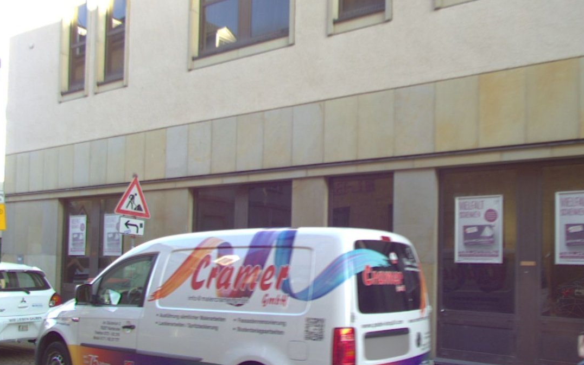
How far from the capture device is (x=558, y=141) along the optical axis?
6323mm

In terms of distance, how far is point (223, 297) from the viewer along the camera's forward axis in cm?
456

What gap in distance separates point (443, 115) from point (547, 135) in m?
1.40

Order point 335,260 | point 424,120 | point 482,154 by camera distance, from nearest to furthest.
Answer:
point 335,260
point 482,154
point 424,120

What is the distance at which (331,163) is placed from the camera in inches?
327

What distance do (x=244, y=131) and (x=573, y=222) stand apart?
5.38 meters

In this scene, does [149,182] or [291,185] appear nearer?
[291,185]

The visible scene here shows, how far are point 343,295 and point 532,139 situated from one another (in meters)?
3.93

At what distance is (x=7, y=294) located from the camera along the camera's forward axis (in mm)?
8328

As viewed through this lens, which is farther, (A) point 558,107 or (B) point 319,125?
(B) point 319,125

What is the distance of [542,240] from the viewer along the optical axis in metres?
6.48

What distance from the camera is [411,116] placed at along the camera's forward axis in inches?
299

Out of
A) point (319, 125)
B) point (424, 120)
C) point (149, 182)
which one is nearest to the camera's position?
point (424, 120)

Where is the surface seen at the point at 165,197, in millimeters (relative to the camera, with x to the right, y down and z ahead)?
(-2401, 283, 10495)

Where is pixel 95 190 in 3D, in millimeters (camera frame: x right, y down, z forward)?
(-4148, 188, 11795)

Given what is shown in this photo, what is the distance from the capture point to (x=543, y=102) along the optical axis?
6.57 m

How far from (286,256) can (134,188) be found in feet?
22.0

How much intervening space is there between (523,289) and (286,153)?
4.12 m

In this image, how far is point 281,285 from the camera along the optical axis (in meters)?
4.24

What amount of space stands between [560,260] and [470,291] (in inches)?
45.6

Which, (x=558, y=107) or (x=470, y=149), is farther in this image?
(x=470, y=149)

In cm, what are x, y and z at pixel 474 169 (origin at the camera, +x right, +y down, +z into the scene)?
(241, -16, 706)

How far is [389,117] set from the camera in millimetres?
7818
